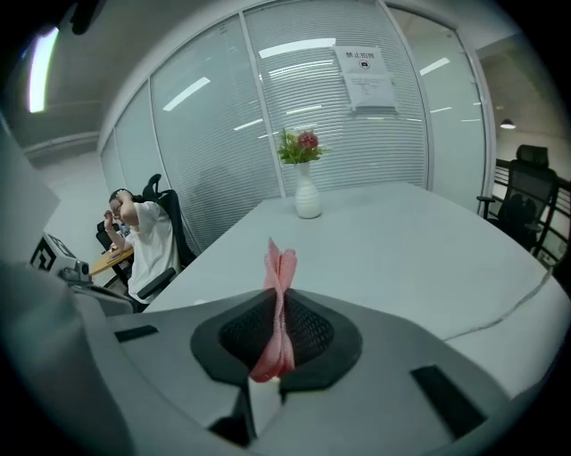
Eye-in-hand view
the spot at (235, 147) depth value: 88.4cm
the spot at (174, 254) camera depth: 72.2cm
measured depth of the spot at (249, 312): 7.1cm
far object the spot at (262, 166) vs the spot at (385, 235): The spot at (262, 166)
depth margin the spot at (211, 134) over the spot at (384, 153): 15.8cm
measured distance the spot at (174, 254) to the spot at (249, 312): 94.8cm
